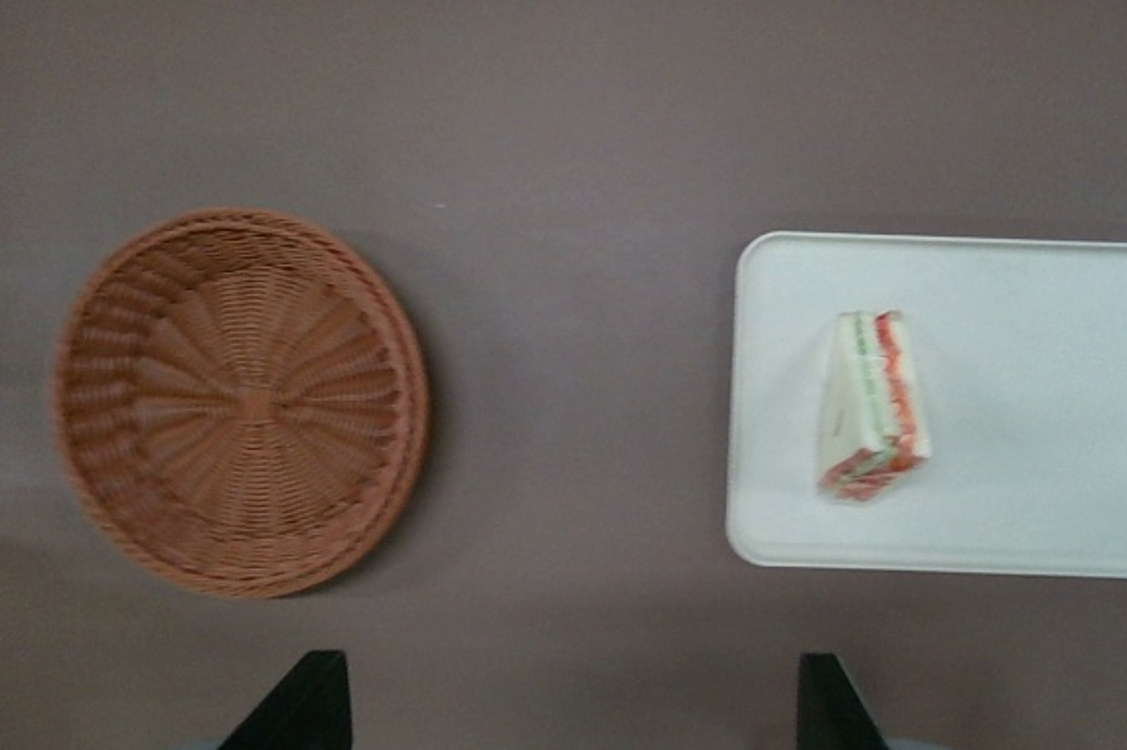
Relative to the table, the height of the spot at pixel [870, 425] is 3.8 inches.
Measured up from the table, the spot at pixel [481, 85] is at 0.0 inches.
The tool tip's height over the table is 17.9 inches.
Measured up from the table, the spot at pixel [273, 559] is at 1.2 inches.
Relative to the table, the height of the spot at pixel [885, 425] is 3.8 inches.
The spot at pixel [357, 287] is 1.8 inches above the table.
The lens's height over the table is 24.2 inches.
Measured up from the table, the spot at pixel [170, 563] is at 1.7 inches.
